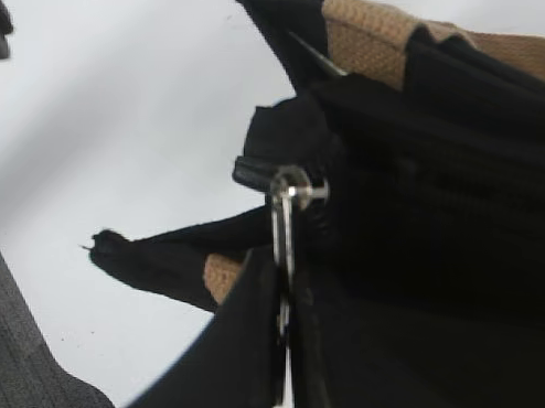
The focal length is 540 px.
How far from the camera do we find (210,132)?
40.0 centimetres

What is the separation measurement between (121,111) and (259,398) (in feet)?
1.320

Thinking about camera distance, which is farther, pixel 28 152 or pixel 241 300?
pixel 28 152

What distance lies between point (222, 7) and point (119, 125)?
0.408 ft

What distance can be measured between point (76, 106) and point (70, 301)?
0.161 m

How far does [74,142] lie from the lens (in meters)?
0.456

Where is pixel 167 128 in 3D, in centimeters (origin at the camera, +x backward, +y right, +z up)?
(-41.8, -8.1, 5.8)

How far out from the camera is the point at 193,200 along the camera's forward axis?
39.7 cm

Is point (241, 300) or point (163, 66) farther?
point (163, 66)

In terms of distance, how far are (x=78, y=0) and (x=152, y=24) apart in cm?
9.1

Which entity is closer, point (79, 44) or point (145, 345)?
point (145, 345)

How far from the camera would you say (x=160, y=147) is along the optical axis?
41.8 centimetres

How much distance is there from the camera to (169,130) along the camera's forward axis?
417mm

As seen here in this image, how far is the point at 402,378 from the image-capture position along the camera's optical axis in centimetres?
7.3

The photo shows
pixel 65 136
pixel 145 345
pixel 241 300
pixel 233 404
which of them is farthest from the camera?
pixel 65 136

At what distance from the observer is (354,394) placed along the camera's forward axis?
2.70 inches

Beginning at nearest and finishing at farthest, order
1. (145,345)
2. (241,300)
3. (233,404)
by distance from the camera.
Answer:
1. (233,404)
2. (241,300)
3. (145,345)

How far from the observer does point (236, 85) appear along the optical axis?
1.302 feet

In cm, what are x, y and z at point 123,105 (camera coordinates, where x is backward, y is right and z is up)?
(-44.0, -12.1, 8.0)

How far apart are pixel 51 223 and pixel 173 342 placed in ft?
0.504

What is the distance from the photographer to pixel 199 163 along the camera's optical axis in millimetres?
400

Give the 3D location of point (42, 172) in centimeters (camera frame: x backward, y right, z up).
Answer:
(-46.6, -19.4, 2.7)

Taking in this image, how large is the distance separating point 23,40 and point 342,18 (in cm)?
42.1
